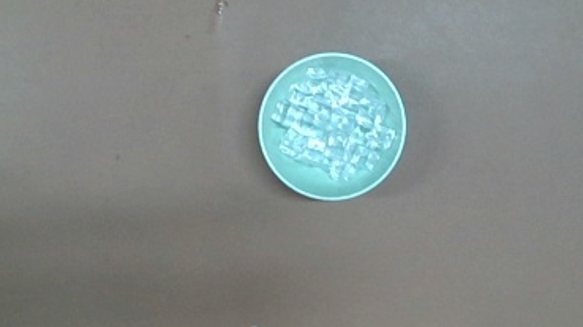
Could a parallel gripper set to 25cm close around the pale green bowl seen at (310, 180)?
Yes
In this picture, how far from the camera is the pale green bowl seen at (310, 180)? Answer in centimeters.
It's roughly 59cm from the lens.
